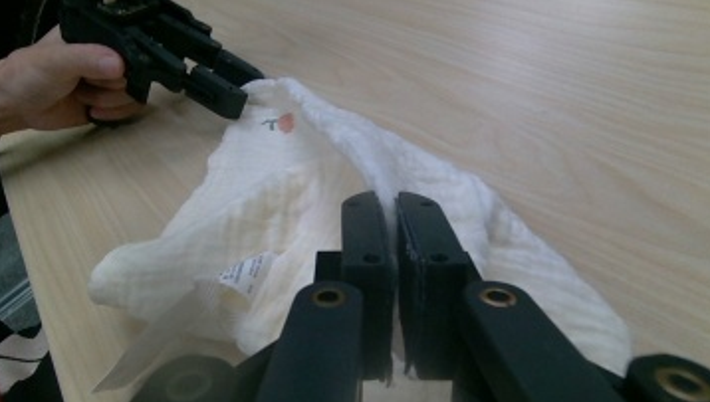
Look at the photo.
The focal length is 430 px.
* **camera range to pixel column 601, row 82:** 0.247 metres.
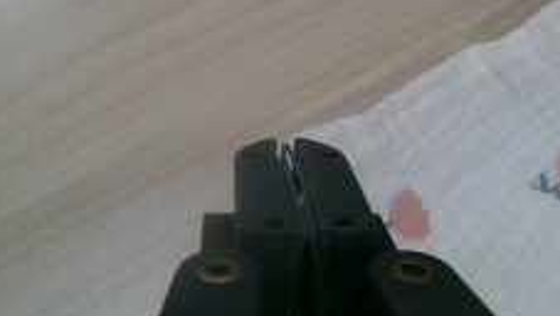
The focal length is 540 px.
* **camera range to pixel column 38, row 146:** 0.137 metres.
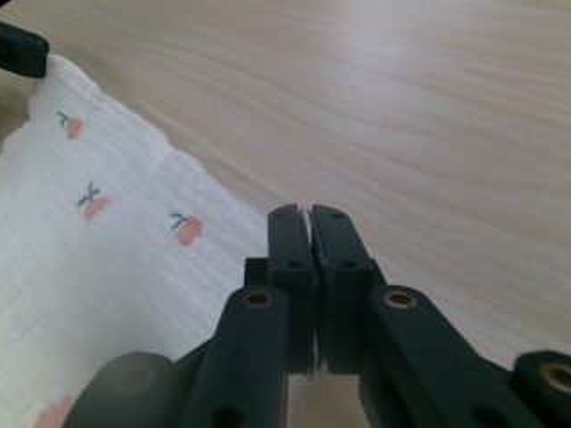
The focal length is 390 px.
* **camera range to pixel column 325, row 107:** 0.213 metres.
